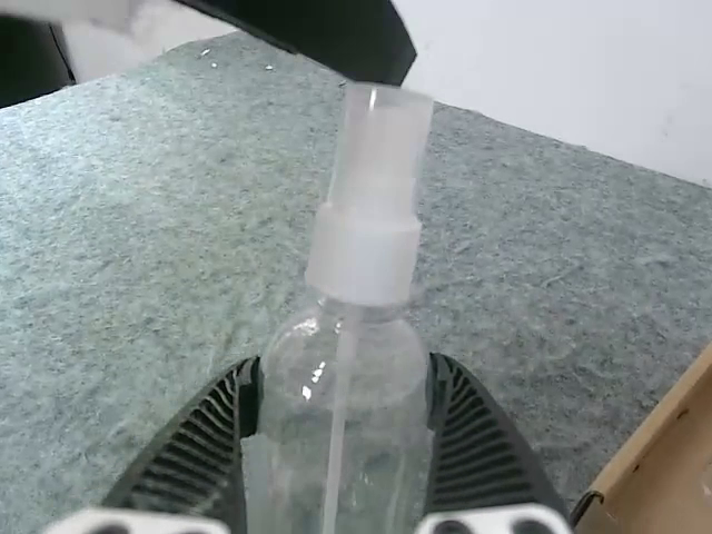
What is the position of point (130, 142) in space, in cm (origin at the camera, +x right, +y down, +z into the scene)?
(-18.9, -10.1, 40.6)

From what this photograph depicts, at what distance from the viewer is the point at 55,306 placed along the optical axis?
28.7 cm

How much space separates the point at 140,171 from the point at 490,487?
0.366 m

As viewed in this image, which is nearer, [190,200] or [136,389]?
[136,389]

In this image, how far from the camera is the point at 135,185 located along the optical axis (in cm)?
36.6

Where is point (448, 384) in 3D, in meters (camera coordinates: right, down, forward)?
(0.019, 0.026, 0.112)

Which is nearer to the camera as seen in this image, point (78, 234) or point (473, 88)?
point (78, 234)

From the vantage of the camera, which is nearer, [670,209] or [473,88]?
[670,209]

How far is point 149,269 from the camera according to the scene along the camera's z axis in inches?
12.07

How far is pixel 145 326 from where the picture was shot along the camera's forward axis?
0.905 feet

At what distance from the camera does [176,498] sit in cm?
8.0

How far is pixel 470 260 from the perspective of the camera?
0.307 meters

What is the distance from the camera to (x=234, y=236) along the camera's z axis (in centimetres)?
32.5

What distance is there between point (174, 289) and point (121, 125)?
21.1cm

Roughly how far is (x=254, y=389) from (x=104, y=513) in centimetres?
4.7

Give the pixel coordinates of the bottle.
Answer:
[343, 384]

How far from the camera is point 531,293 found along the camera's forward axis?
28.8 cm

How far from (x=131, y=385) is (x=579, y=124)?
1.330 feet
